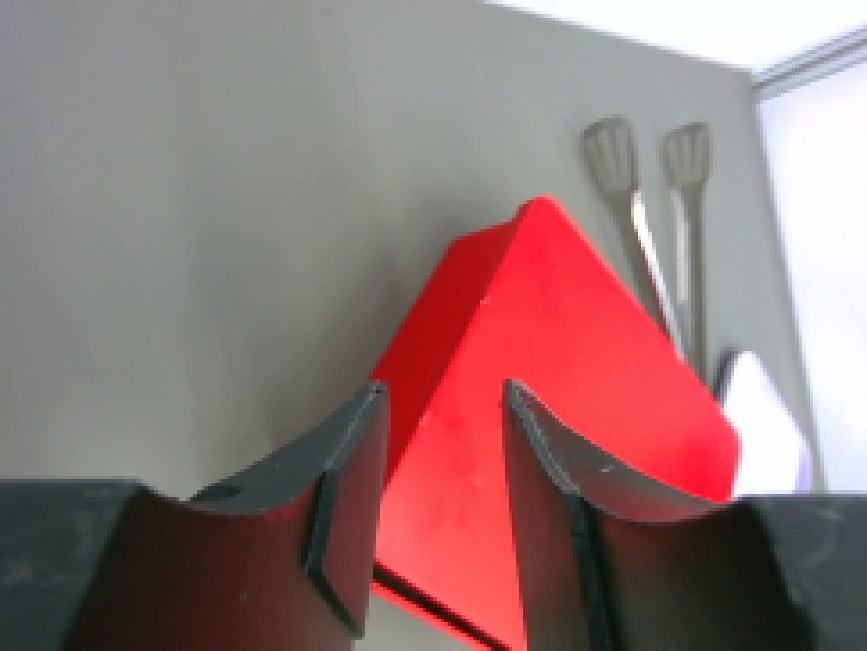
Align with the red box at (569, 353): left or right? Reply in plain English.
Easy: right.
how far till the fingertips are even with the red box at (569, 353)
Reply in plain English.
7.9cm from the fingertips.
